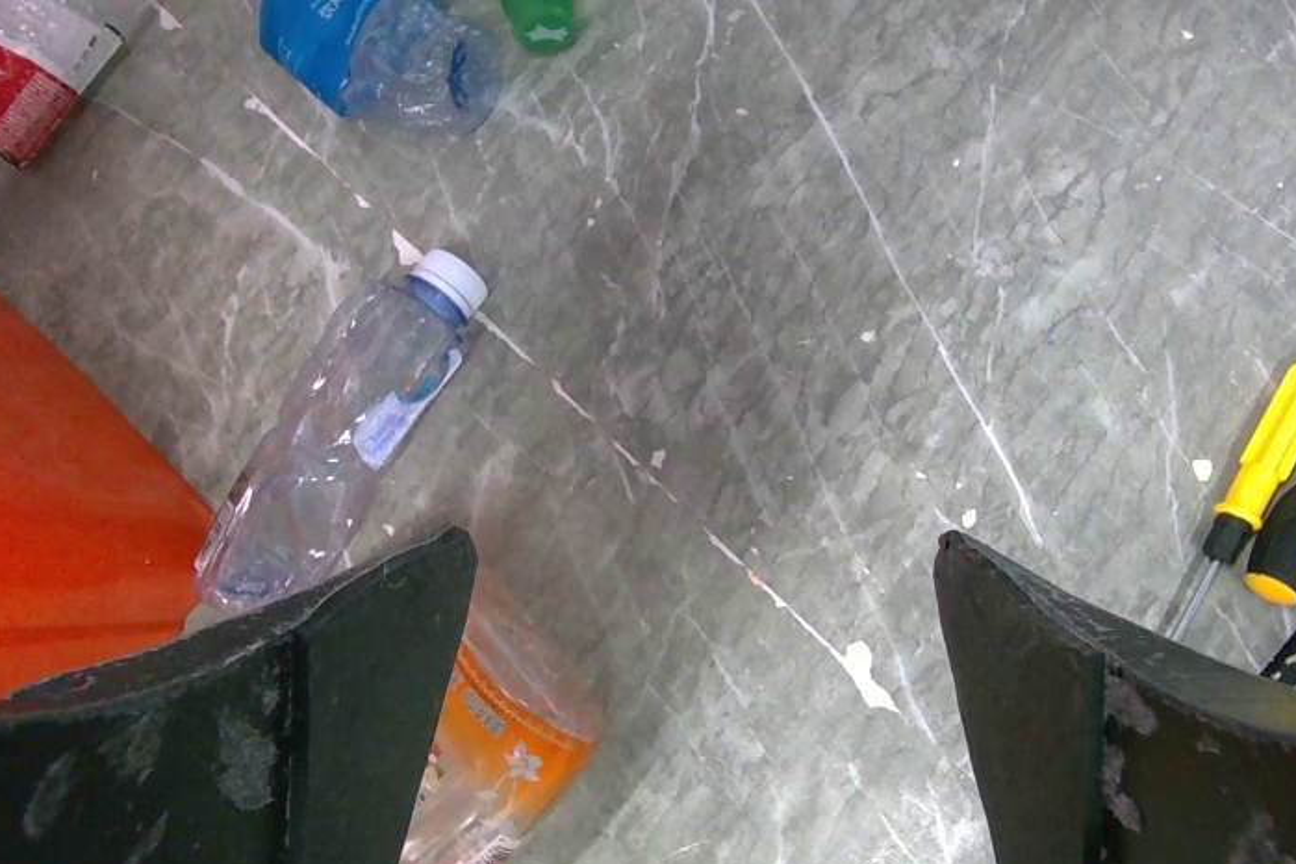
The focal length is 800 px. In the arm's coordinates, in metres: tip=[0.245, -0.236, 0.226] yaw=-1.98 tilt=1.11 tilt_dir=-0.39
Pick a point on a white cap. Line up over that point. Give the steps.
White cap: at (438, 269)
Spot straight below the gripper: (739, 597)
Offset right in the image ≈ -0.131 m
Offset up in the image ≈ 0.137 m
Image right, in the arm's axes = (cos(yaw), sin(yaw)) = (cos(-1.98), sin(-1.98)) = (-0.398, -0.917)
Image up, in the arm's axes = (-sin(yaw), cos(yaw)) = (0.917, -0.398)
Move = offset right × image right + offset up × image up = -0.131 × (-0.398, -0.917) + 0.137 × (0.917, -0.398) = (0.178, 0.066) m
Target = tip + move = (0.245, -0.236) + (0.178, 0.066) = (0.423, -0.170) m
Length of the move = √(0.178² + 0.066²) = 0.190 m
Already lined up (within 0.02 m)? 0.190 ≥ 0.02, so no
